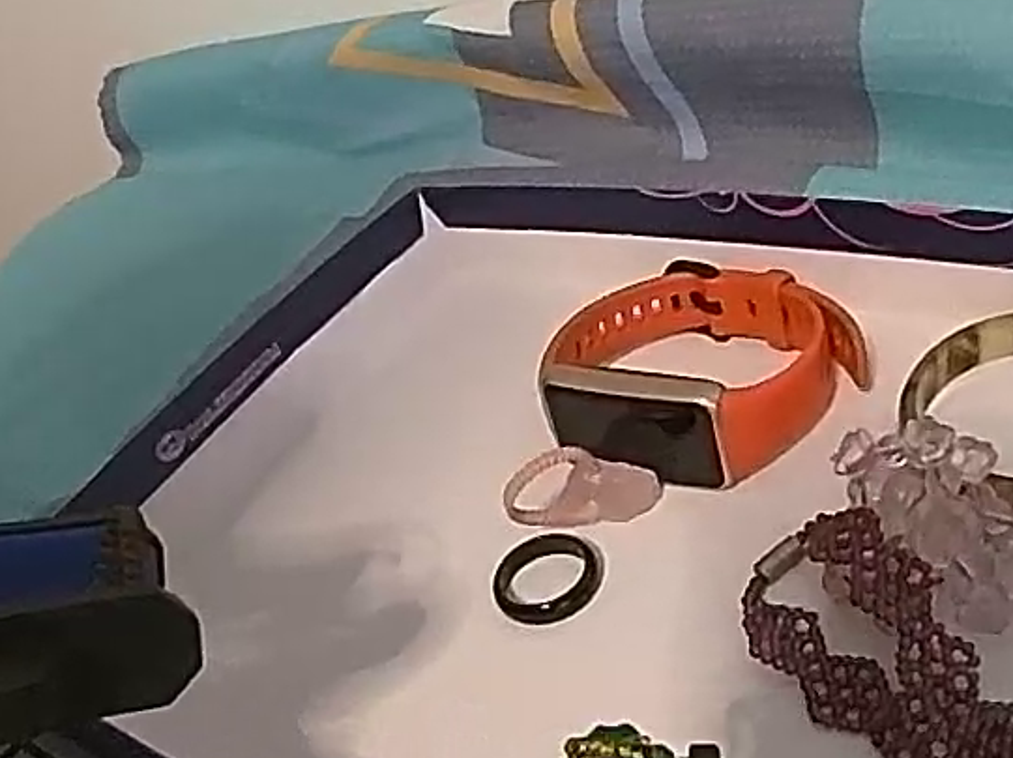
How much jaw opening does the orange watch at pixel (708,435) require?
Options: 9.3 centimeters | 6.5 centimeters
6.5 centimeters
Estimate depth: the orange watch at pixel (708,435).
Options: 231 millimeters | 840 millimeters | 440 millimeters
231 millimeters
